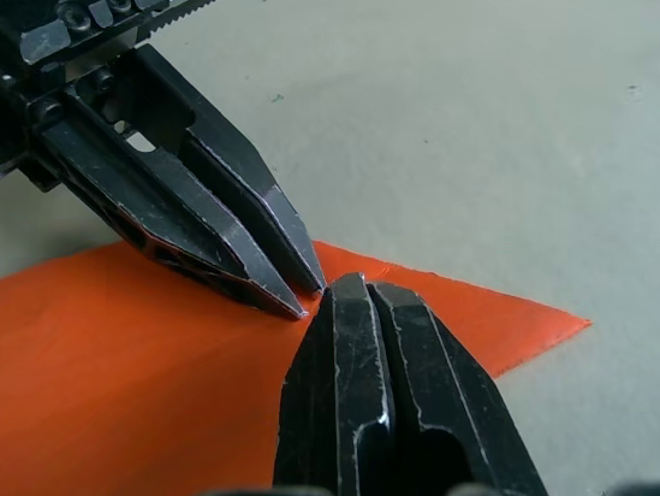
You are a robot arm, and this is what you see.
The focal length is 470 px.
Quick check: how far is pixel x=631, y=275 from pixel x=368, y=413, in cm? Roughly is fine. Don't use digits.
=> eleven centimetres
how far pixel x=148, y=105 from pixel x=411, y=301
Measure in cm. Roughly is fine. Don't use digits.
=> nine centimetres
When you look at this picture and think about how far things are from the camera, which would you say is nearer, pixel x=655, y=88 or pixel x=462, y=373?
=> pixel x=462, y=373
Taking 20 centimetres as the threshold, is pixel x=411, y=301 beyond it from the camera?
=> no
Which is farther from the spot the photo was taken from, pixel x=148, y=105 or pixel x=368, y=413?
=> pixel x=148, y=105
Of pixel x=631, y=275 and pixel x=123, y=355, which is a longer way from the camera?
=> pixel x=631, y=275
